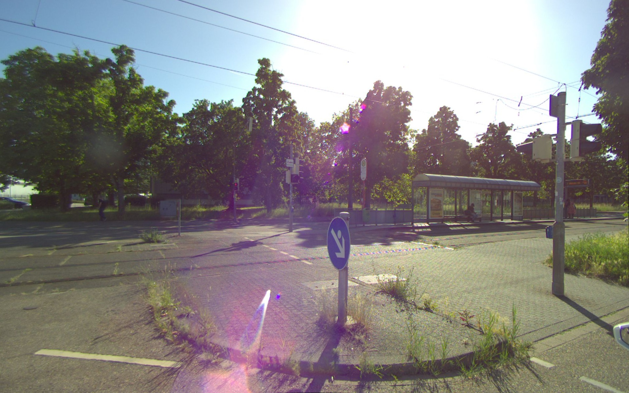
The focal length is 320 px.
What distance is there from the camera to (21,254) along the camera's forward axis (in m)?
7.87

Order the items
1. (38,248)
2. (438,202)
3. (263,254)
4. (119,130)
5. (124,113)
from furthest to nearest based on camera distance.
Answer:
(124,113)
(119,130)
(438,202)
(38,248)
(263,254)

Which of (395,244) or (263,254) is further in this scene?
(395,244)

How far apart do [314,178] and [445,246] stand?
1676 inches

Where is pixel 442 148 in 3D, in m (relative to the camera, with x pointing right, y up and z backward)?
(15.11, 5.78, -38.84)

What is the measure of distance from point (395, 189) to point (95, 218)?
3134 centimetres

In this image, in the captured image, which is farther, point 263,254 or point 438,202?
point 438,202

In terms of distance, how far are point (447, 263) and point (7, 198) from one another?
1895 inches

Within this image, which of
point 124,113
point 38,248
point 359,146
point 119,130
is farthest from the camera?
point 359,146

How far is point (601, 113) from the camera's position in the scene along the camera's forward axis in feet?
31.6

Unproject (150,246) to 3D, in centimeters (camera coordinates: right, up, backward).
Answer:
(-483, -133, -935)

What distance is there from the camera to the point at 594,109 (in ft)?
31.7

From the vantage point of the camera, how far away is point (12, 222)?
19046 millimetres

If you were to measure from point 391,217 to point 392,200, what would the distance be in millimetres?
31648

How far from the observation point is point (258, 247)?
380 inches

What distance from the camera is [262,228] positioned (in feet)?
52.5

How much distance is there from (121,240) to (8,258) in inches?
130

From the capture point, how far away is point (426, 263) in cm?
744

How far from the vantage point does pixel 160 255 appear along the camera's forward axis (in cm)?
805

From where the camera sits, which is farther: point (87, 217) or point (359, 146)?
point (359, 146)

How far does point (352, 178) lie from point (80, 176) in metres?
28.9

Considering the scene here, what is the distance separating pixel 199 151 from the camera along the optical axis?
30.5 metres

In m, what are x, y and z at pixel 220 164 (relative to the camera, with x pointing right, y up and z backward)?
(-8.52, 2.91, -28.49)
